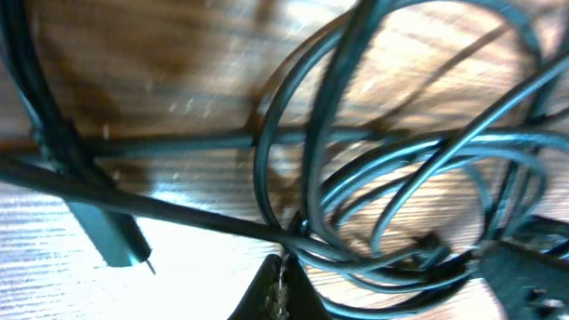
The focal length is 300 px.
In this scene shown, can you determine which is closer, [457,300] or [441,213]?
[441,213]

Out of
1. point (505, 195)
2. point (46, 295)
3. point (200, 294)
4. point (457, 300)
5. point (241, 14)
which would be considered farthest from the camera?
point (457, 300)

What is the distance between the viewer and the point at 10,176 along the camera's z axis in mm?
61

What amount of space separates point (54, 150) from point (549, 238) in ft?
0.58

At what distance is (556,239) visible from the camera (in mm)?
126

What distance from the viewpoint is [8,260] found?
78 millimetres

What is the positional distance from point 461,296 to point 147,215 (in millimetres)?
214

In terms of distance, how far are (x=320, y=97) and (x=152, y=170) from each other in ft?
0.15

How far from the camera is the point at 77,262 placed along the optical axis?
0.279 feet

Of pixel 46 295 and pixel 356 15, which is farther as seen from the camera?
pixel 46 295

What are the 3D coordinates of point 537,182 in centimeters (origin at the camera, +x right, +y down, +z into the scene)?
(11.3, 1.0, 13.3)

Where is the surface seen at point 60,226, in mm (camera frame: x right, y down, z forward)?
(-57, 17, 77)

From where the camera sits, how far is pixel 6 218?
0.232 feet

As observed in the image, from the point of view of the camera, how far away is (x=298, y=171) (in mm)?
91

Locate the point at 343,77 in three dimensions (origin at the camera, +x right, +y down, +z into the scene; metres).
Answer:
(0.014, -0.020, 0.073)

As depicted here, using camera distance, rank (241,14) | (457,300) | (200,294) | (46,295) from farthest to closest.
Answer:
1. (457,300)
2. (200,294)
3. (46,295)
4. (241,14)

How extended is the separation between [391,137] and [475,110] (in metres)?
0.03

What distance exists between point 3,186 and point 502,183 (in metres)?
0.17

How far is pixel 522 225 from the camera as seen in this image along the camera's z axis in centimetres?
13.6

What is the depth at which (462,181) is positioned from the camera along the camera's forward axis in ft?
0.40

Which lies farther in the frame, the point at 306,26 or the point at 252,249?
the point at 252,249

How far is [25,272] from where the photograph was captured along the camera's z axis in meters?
0.08

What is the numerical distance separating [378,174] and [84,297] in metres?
0.10
